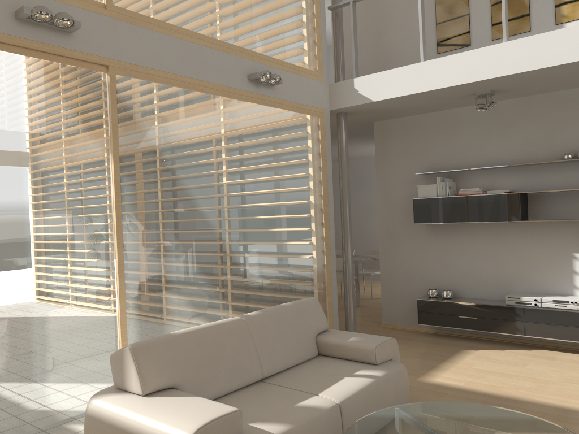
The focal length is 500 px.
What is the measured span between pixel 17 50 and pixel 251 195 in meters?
2.23

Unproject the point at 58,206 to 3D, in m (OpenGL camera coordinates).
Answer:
(-1.52, 0.07, -3.30)

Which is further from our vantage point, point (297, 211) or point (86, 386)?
point (297, 211)

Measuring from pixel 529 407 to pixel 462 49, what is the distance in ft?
13.1

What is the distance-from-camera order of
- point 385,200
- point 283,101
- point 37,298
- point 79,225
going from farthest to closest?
point 385,200
point 283,101
point 79,225
point 37,298

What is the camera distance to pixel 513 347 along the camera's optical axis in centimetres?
540

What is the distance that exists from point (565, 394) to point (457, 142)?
3.00m

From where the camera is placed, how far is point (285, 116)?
5121mm

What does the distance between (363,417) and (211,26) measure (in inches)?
133

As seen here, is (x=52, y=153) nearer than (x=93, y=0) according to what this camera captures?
Yes

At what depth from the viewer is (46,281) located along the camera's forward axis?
3.22 m

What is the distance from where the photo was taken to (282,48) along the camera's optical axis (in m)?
5.12

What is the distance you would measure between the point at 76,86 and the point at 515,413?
11.2ft

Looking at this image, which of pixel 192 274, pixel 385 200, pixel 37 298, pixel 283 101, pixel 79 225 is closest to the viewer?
pixel 37 298

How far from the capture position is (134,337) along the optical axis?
3682mm

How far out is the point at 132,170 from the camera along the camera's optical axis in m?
3.71

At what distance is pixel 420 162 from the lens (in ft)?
20.4

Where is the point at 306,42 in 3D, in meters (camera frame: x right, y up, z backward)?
(0.18, 1.89, -5.43)

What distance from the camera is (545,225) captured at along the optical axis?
17.6 feet

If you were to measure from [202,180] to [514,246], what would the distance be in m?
3.55

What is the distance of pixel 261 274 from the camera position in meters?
4.77

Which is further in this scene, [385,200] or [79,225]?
[385,200]

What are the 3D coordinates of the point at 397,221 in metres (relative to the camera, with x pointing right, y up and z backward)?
(1.39, -0.06, -6.45)
